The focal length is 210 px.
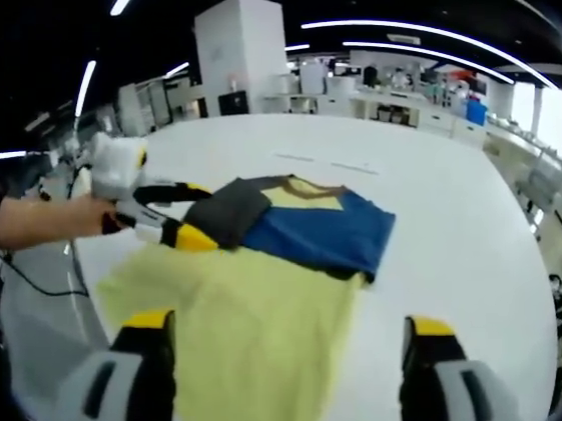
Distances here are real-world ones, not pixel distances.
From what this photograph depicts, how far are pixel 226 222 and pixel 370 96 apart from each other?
2494mm

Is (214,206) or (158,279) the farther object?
(214,206)

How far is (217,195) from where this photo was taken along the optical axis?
1.382ft

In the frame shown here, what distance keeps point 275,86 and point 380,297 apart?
2.945 metres

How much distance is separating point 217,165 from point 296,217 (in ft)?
1.136

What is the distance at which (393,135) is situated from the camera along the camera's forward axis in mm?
699

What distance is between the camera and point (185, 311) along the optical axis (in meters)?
0.220

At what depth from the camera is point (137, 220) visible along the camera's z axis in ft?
0.627

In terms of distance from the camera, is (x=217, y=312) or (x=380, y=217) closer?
(x=217, y=312)

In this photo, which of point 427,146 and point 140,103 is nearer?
point 427,146

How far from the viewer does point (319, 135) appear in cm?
71.6

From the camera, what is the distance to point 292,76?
7.815ft

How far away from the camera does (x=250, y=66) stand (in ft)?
8.090

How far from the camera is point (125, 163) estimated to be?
0.602 ft

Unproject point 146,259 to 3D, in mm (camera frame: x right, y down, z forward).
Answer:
(-229, 81, 300)

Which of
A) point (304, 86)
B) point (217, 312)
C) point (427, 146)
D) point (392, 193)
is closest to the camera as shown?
point (217, 312)

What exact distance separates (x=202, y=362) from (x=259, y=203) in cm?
27.1

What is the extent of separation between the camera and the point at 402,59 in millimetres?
3855

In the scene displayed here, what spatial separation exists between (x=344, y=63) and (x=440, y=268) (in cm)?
643.2

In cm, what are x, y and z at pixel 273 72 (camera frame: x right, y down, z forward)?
(-12.1, -219.1, 281.8)

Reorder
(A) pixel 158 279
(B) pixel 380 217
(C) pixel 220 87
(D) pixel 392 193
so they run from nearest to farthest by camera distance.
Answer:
(A) pixel 158 279, (B) pixel 380 217, (D) pixel 392 193, (C) pixel 220 87

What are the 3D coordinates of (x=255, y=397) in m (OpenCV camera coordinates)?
(-0.024, 0.170, 0.135)

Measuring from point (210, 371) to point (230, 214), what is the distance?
0.253 metres
